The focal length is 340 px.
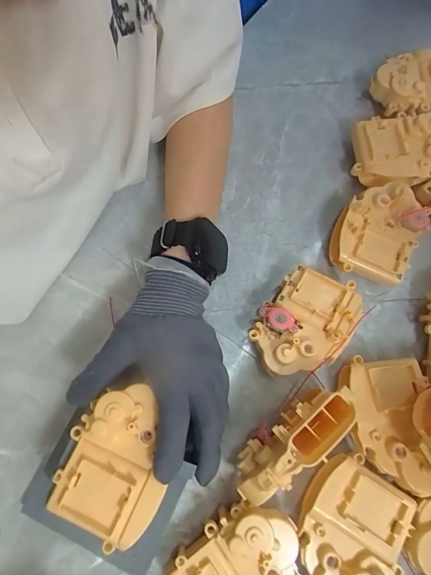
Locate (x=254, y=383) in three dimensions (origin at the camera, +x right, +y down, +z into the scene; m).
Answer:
(0.035, 0.085, 0.298)

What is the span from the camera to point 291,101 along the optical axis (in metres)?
0.386

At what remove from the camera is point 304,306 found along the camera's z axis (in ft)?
0.956

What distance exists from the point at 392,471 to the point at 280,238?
217 millimetres

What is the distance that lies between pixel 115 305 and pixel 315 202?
228 millimetres

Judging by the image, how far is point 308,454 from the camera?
0.736ft

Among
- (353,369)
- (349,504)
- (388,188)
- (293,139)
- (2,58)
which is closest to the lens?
(2,58)

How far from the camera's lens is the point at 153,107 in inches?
10.76

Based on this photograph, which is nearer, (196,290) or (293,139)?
(196,290)

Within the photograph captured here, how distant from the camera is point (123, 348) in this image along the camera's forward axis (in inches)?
9.68

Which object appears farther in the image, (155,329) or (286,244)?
(286,244)

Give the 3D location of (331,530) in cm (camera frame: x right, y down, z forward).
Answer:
(8.6, 18.0, 25.0)

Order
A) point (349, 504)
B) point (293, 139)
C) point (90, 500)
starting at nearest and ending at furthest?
1. point (90, 500)
2. point (349, 504)
3. point (293, 139)

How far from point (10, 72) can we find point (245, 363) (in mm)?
259

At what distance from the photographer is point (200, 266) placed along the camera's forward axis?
0.277 m

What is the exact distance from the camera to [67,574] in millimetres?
253

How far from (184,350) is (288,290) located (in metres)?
0.107

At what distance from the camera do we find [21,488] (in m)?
0.268

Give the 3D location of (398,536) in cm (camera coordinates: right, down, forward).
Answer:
(13.3, 18.1, 24.6)

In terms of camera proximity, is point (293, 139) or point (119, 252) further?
point (293, 139)

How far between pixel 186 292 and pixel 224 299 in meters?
0.058

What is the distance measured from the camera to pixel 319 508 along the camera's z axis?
253 mm

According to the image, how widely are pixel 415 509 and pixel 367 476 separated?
40mm
